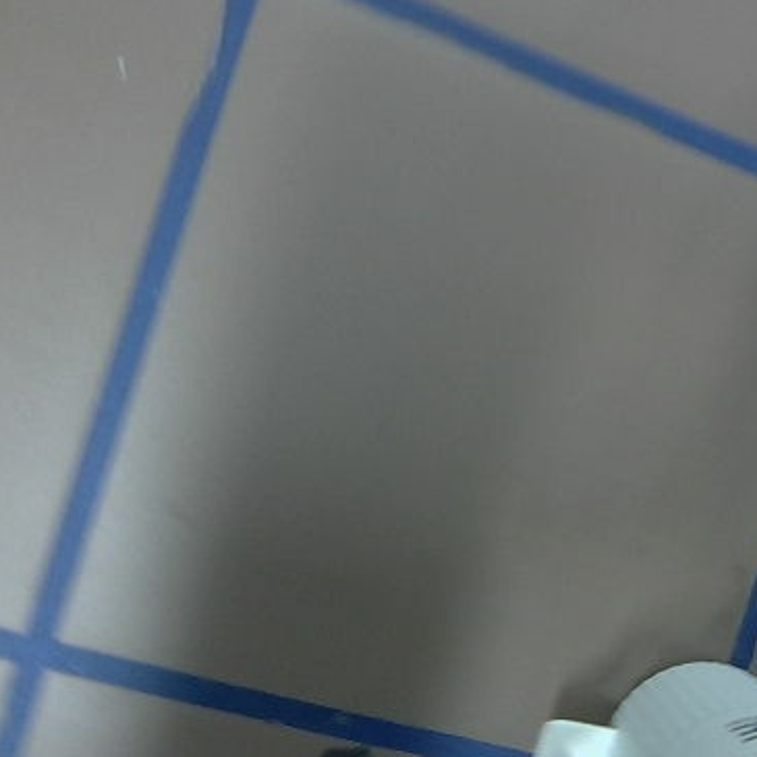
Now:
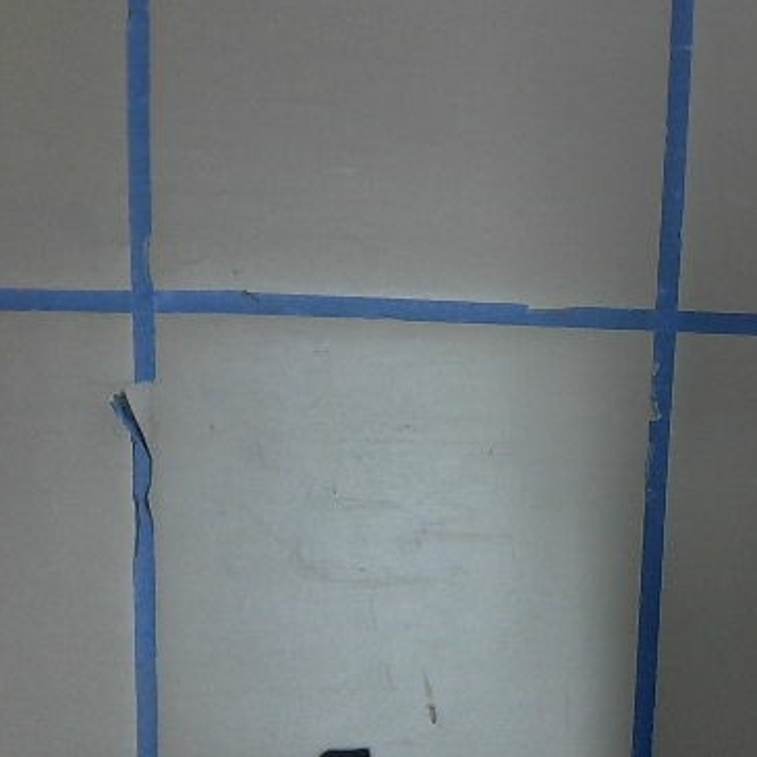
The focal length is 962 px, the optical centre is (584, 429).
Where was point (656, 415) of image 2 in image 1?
out of view
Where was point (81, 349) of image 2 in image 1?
out of view
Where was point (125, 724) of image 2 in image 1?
out of view
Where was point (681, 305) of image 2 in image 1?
[59, 629]
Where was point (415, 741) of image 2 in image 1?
out of view
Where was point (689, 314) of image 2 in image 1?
[68, 643]
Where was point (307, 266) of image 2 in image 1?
out of view
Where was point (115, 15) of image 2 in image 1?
out of view
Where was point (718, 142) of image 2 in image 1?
[169, 429]
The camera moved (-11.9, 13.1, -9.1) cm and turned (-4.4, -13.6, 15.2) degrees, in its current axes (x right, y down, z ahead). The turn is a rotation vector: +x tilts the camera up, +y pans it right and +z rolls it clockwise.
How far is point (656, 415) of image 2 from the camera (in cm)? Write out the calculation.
Same point in image 1: out of view, so can't triangulate
Estimated depth: about 45.0 cm
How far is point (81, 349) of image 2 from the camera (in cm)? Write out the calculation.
Same point in image 1: out of view, so can't triangulate
Estimated depth: about 44.5 cm
